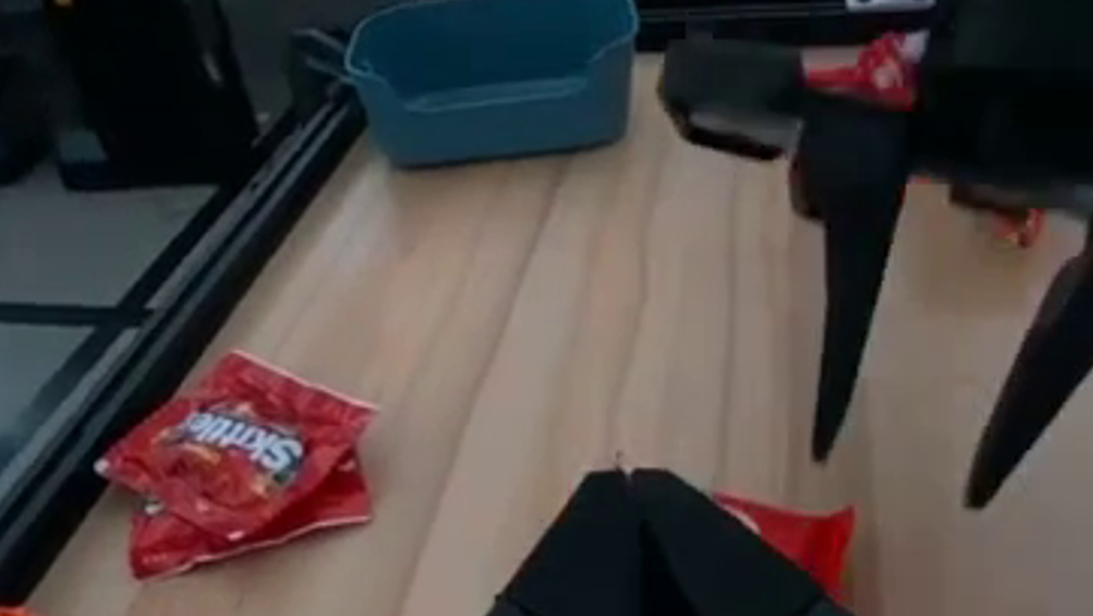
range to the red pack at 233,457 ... 33.9 cm
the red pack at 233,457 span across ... 8.9 cm
